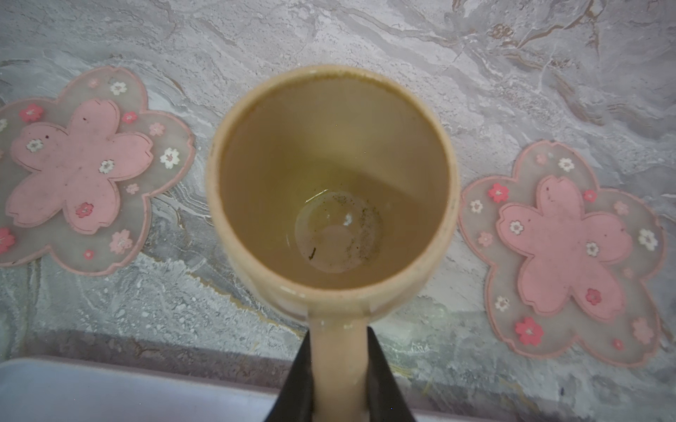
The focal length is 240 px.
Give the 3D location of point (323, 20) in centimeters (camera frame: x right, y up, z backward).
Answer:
(-1.4, 15.9, -21.6)

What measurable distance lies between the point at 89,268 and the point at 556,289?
0.322 m

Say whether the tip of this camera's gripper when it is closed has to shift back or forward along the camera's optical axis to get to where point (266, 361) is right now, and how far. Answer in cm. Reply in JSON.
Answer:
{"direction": "forward", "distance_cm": 5.6}

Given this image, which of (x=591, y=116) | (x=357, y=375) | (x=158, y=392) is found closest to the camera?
(x=357, y=375)

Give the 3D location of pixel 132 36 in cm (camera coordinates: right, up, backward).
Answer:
(-17.8, 13.7, -20.3)

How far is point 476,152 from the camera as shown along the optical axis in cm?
19.1

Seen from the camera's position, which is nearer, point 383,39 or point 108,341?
point 108,341

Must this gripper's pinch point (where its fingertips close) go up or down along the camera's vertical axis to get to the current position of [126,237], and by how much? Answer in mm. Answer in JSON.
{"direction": "up", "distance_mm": 31}

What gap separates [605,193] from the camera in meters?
0.186

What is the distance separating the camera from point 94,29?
204 mm

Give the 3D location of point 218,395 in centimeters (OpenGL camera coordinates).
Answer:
(-7.2, -10.6, -14.3)

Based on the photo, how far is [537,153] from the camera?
19.2 cm

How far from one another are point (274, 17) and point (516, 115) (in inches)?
8.94

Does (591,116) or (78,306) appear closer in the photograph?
(78,306)

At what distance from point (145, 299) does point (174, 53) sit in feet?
0.605

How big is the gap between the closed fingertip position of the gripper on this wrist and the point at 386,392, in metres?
0.033

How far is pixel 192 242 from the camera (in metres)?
0.167

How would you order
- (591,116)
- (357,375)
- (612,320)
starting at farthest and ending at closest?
1. (591,116)
2. (612,320)
3. (357,375)

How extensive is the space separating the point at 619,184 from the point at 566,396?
0.519ft

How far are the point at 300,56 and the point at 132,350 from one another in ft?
0.774

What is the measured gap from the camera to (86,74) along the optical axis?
0.191 metres

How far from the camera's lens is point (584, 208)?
18.2cm

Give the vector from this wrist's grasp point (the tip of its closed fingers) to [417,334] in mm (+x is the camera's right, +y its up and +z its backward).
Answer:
(52, -29, -64)

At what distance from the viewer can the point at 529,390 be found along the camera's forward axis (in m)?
0.154

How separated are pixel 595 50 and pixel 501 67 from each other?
96mm

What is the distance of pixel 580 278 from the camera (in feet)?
0.557

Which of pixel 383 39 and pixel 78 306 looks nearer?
pixel 78 306
